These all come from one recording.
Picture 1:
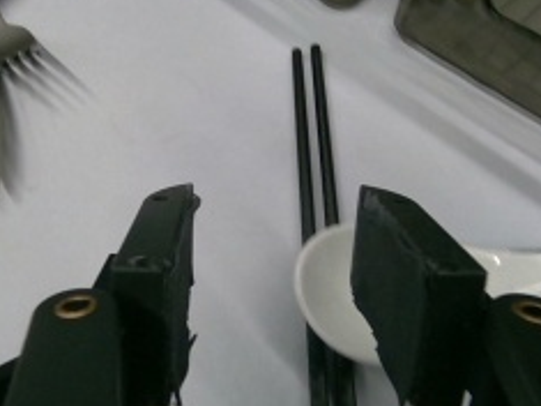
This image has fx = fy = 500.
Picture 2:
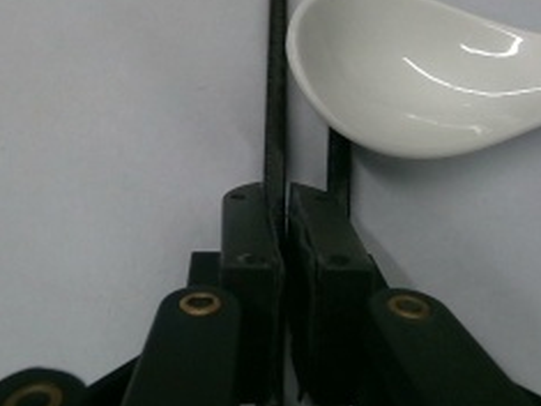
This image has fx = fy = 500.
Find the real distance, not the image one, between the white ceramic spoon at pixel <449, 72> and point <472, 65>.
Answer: 0.6 cm
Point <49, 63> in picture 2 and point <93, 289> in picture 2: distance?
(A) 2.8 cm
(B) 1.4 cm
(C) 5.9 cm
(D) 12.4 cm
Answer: (C)
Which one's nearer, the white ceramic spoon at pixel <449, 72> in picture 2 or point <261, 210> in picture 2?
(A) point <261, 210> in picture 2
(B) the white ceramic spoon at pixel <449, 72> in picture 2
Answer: (A)
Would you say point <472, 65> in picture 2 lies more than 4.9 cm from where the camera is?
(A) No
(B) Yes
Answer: (B)
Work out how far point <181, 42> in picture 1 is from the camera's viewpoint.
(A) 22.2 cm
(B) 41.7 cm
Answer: (A)
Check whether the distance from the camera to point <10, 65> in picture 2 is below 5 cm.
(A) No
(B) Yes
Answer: (A)
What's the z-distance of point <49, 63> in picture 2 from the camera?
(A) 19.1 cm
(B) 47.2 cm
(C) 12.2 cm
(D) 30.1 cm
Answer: (C)
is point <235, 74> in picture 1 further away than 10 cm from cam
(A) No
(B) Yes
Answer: (B)
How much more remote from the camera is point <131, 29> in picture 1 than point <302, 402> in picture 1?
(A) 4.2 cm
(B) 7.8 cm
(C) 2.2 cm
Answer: (B)
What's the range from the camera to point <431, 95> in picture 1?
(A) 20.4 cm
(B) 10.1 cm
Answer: (A)
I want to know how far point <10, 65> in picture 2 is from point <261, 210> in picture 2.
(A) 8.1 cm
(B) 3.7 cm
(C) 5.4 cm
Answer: (A)
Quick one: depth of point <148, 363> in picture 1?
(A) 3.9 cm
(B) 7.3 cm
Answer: (B)
